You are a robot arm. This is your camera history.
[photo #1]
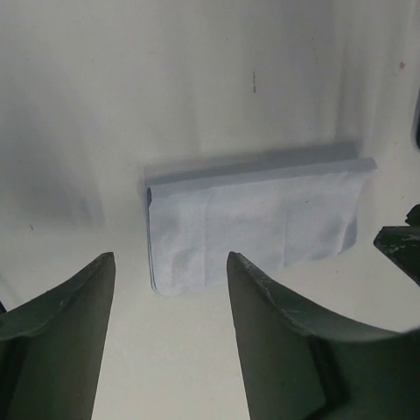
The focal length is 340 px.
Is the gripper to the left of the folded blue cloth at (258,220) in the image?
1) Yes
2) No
1)
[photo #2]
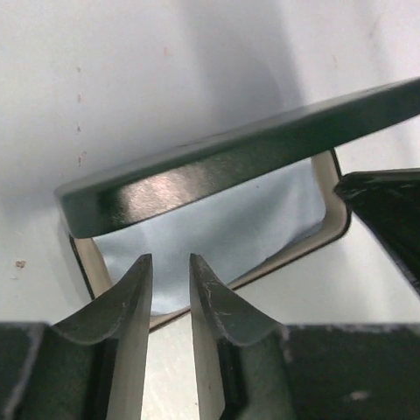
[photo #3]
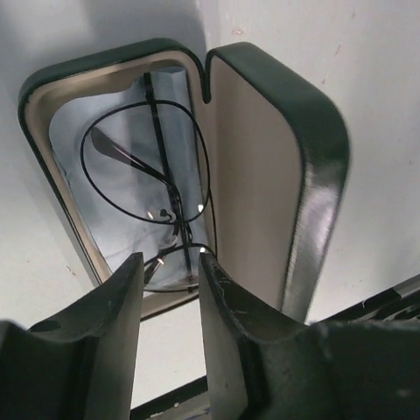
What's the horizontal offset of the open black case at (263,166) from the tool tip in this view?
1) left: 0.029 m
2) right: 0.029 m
2)
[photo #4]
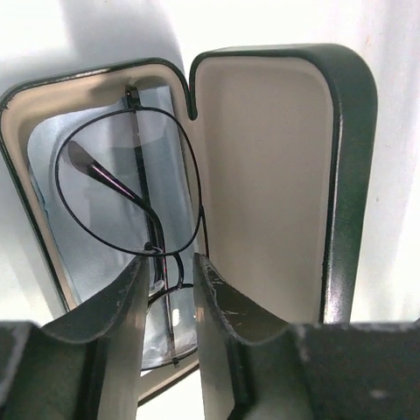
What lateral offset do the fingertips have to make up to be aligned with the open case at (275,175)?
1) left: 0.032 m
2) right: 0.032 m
2)
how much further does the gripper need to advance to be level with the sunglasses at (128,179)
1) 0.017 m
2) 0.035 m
1)
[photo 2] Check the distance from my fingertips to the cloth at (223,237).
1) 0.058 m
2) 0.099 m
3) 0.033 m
1)
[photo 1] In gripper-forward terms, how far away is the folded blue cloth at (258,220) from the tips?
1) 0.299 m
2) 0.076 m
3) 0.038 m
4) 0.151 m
3)
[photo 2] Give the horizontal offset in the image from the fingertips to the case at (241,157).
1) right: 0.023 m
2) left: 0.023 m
1)
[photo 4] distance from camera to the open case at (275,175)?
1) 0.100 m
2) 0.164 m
1)
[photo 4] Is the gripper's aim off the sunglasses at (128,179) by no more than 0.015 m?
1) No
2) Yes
1)
